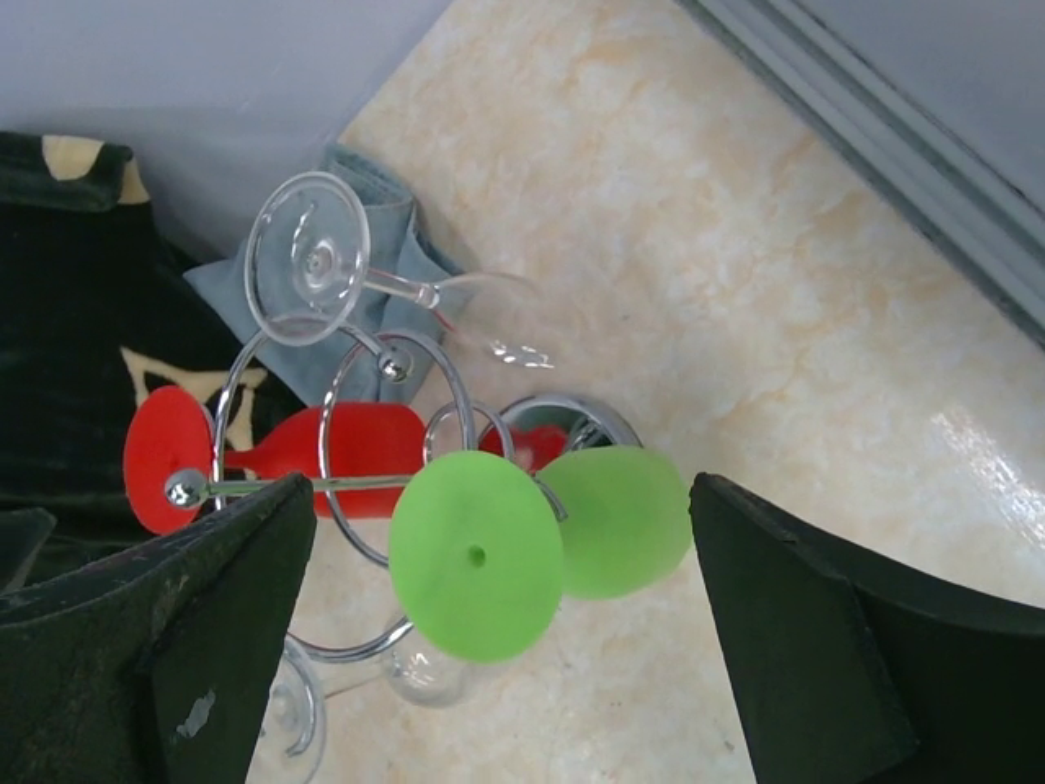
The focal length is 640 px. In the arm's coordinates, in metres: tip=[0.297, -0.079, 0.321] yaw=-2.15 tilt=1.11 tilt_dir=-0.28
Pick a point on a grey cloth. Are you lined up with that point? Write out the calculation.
Grey cloth: at (400, 252)
Going straight down, the gripper lands at: (750, 492)
Error right in the picture ≈ -0.251 m
Error up in the picture ≈ 0.190 m
Picture right, in the arm's axes = (cos(yaw), sin(yaw)) = (cos(-2.15), sin(-2.15)) = (-0.547, -0.837)
Picture up, in the arm's axes = (-sin(yaw), cos(yaw)) = (0.837, -0.547)
Move = error right · picture right + error up · picture up = -0.251 · (-0.547, -0.837) + 0.190 · (0.837, -0.547) = (0.296, 0.106) m
Target = tip + move = (0.297, -0.079) + (0.296, 0.106) = (0.593, 0.027) m
Distance to move = √(0.296² + 0.106²) = 0.314 m
Lined up (within 0.02 m)? 0.314 ≥ 0.02, so no
